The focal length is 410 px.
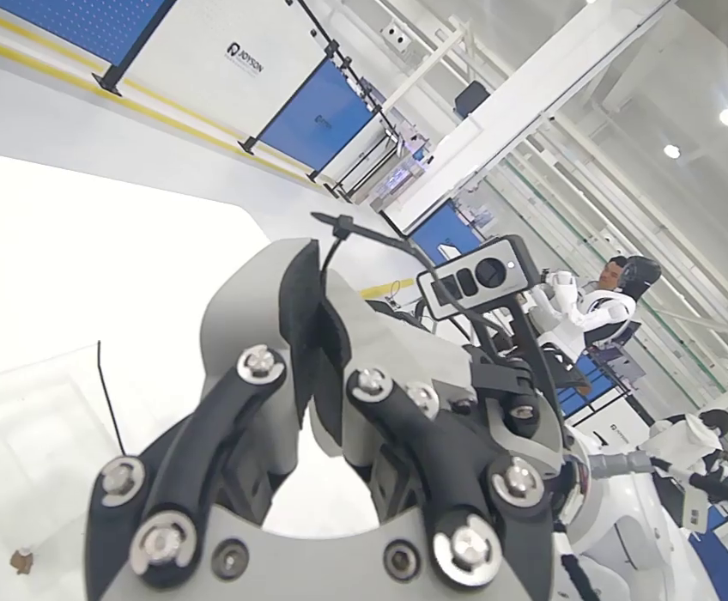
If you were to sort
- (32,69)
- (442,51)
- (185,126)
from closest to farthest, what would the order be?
(32,69) → (185,126) → (442,51)

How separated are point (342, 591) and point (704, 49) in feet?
18.315

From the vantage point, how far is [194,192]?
224.6cm

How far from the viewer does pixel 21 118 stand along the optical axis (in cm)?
141.0

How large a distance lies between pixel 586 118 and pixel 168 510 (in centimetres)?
642.3

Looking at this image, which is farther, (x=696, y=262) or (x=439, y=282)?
(x=696, y=262)

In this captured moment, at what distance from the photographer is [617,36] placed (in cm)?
370.5

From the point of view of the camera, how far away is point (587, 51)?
3.934 m

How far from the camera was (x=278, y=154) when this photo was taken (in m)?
3.847

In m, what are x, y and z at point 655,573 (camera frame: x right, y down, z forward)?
(0.167, 0.158, 0.249)

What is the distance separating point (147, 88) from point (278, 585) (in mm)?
2924

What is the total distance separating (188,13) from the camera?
6.816ft

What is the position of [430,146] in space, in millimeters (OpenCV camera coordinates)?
(888, -2048, 5440)

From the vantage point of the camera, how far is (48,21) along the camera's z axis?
1.609m

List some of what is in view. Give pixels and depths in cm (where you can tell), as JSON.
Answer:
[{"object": "thin black strip", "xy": [104, 390], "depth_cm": 30.4}, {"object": "thin black plastic zip tie", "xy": [351, 231]}, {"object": "clear plastic box", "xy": [15, 412]}]

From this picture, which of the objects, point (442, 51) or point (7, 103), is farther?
point (442, 51)

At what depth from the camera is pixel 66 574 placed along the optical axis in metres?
0.215

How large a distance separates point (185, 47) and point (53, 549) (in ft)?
9.111
